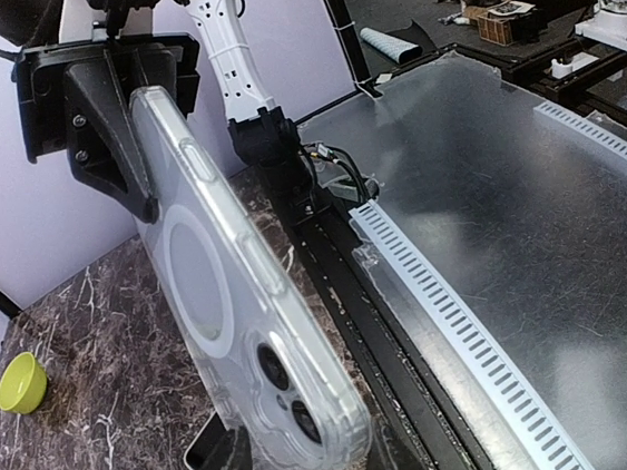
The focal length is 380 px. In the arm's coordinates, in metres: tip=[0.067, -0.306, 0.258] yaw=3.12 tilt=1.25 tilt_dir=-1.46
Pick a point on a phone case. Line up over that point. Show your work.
Phone case: at (273, 375)
Going straight down, the gripper lands at: (309, 443)
Gap right in the image ~ -0.005 m
Gap up in the image ~ 0.016 m
Image right, in the arm's axes = (cos(yaw), sin(yaw)) = (cos(3.12), sin(3.12)) = (-1.000, 0.022)
Image up, in the arm's axes = (-sin(yaw), cos(yaw)) = (-0.022, -1.000)
Move = gap right * image right + gap up * image up = -0.005 * (-1.000, 0.022) + 0.016 * (-0.022, -1.000) = (0.005, -0.016) m
New position = tip + move = (0.067, -0.306) + (0.005, -0.016) = (0.072, -0.322) m
Length of the move = sqrt(0.005**2 + (-0.016)**2) = 0.017 m
Already lined up (within 0.02 m)? 0.017 < 0.02, so yes
